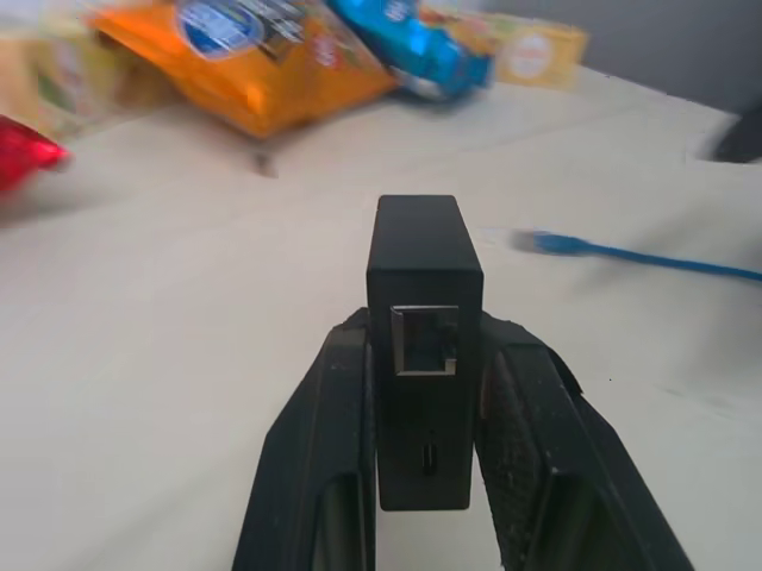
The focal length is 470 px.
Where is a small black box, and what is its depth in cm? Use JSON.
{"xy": [424, 270], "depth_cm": 7.6}
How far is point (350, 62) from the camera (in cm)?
37.7
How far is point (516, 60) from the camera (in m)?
0.530
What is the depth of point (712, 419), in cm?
18.7
